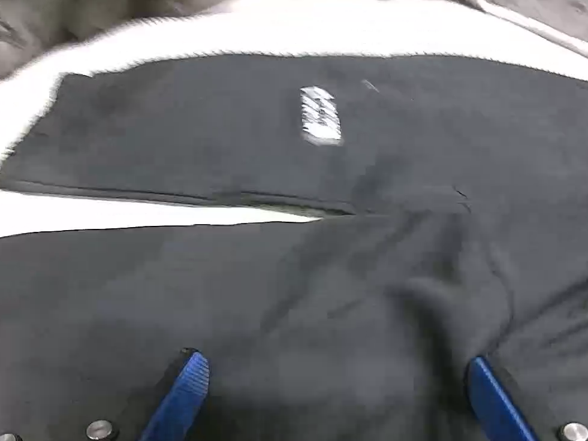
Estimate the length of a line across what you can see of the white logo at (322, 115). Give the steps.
Real span ≈ 2.6 cm
Opposite edges: (300, 117), (338, 114)
Span in the image = sqrt((338 - 300)^2 + (117 - 114)^2) = 38 px
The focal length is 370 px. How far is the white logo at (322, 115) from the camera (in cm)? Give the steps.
Depth = focal length * real span / span in the image = 370 * 2.6 / 38 = 25.3 cm
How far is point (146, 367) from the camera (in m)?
0.13
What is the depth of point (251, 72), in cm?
26.1
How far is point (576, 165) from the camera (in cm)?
23.0
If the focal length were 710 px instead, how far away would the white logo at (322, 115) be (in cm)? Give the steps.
Depth = focal length * real span / span in the image = 710 * 2.6 / 38 = 48.6 cm
